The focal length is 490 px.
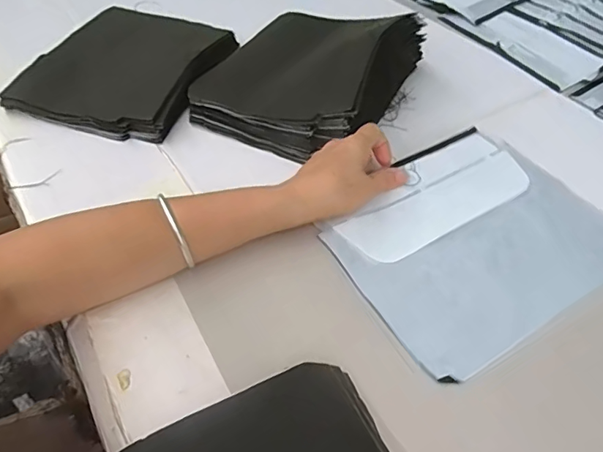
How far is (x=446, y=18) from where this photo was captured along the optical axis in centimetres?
74.7

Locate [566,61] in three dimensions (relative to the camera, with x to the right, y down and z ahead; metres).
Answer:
(0.356, -0.222, 0.672)

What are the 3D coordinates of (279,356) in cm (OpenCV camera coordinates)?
(-1.5, 9.2, 34.3)

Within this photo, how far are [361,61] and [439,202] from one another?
169mm

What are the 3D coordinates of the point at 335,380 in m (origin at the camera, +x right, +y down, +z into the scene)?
(0.023, 0.106, 0.335)

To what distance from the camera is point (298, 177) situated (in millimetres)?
418

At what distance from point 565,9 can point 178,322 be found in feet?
2.456

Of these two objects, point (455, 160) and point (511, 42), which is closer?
point (455, 160)

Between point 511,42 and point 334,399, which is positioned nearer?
point 334,399

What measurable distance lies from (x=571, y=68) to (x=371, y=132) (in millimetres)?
368

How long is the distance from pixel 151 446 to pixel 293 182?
22.2cm

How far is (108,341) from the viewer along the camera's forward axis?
0.351 m

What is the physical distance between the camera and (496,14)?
0.747 metres

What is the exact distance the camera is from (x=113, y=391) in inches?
12.85

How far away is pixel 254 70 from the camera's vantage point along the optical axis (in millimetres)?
585

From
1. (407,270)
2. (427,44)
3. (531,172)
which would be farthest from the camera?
(427,44)

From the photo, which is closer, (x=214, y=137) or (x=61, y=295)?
(x=61, y=295)

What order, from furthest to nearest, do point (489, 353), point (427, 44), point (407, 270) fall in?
1. point (427, 44)
2. point (407, 270)
3. point (489, 353)

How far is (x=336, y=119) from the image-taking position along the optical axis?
491 mm

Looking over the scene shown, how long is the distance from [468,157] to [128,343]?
371 millimetres

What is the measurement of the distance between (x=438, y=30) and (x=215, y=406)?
621mm

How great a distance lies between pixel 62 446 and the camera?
0.424m

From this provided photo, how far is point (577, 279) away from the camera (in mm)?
413
